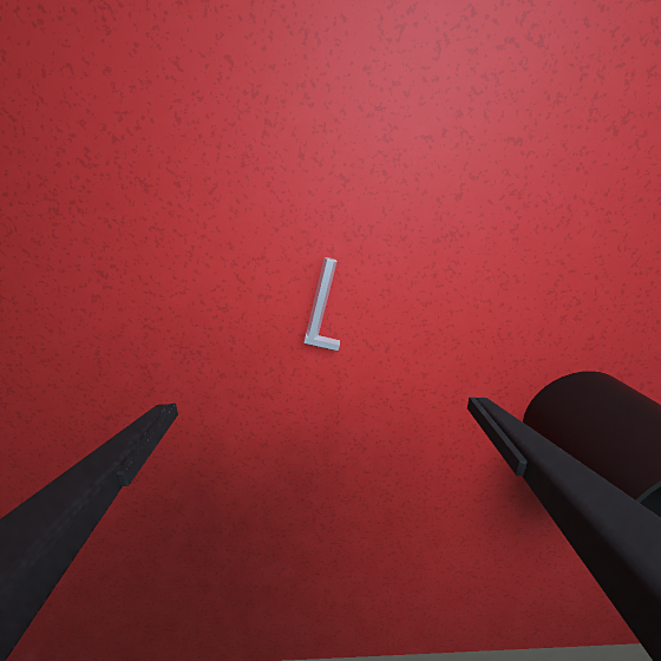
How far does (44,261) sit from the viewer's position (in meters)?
0.18

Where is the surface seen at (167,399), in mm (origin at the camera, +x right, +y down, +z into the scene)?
(-114, 48, 219)

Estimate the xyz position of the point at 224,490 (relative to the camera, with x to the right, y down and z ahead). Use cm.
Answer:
(-8.4, 12.7, 24.9)

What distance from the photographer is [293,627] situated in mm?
314

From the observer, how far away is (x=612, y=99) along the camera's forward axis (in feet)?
0.51

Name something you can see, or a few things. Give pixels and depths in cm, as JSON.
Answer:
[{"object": "hex key", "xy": [320, 308], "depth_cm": 18.8}, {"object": "mug", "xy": [604, 431], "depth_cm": 16.9}]

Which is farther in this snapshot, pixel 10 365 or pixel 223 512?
pixel 223 512

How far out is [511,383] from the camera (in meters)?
0.21

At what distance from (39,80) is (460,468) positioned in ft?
1.13

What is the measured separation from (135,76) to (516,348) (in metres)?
0.26

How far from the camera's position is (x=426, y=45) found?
5.84 inches

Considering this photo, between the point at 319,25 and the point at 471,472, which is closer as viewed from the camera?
the point at 319,25

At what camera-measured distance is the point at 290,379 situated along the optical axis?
0.21 meters

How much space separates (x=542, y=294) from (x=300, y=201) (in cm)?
15.5

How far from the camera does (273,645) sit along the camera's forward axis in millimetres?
325

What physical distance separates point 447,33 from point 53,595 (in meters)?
0.52

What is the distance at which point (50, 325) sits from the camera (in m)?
0.20
